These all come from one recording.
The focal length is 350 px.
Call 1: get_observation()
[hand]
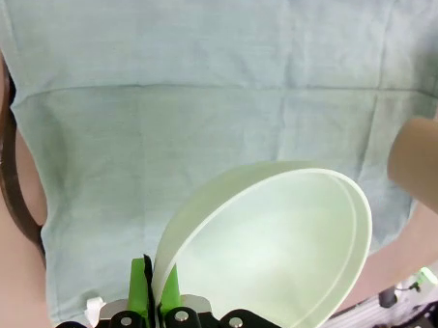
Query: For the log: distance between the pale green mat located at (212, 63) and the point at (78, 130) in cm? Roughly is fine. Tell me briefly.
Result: My estimate is 10 centimetres.
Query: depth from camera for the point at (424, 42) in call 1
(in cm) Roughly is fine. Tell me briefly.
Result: Estimated at 30 centimetres.
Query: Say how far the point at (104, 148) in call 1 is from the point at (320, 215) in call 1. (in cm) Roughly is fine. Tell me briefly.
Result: 15 centimetres or so.
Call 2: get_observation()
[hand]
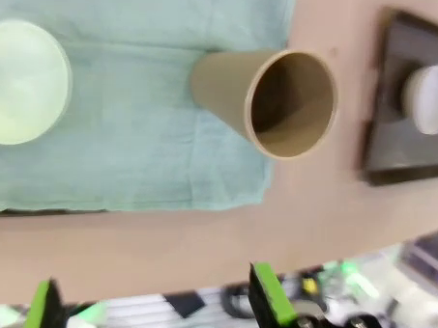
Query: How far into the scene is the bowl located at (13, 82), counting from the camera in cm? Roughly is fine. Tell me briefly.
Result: The depth is 31 centimetres.
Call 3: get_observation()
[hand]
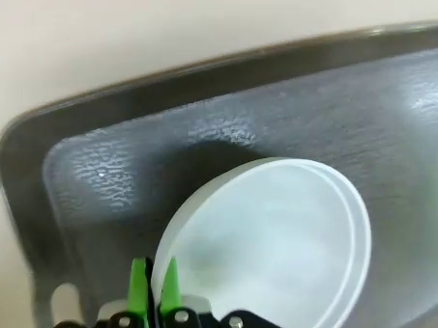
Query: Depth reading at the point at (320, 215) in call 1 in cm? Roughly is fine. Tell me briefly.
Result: I'd estimate 17 centimetres.
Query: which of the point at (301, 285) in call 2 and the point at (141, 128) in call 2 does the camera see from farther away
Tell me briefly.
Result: The more distant is the point at (301, 285) in call 2.
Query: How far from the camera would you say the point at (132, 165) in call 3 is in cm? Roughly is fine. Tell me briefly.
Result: About 20 centimetres.
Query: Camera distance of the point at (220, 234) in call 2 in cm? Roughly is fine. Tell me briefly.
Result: Somewhere near 49 centimetres.
